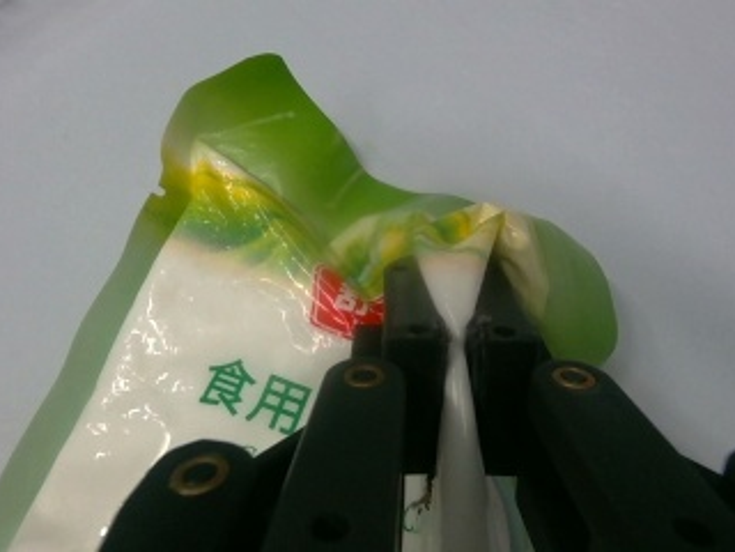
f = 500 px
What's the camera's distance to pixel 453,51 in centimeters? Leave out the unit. 18.5
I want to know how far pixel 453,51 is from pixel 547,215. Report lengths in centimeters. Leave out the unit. 7.7
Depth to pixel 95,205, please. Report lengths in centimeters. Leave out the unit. 17.2
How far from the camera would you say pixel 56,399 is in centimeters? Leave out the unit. 14.1
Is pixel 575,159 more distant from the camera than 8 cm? yes
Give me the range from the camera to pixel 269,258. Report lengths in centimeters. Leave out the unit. 12.4
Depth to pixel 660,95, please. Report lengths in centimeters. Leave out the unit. 16.4
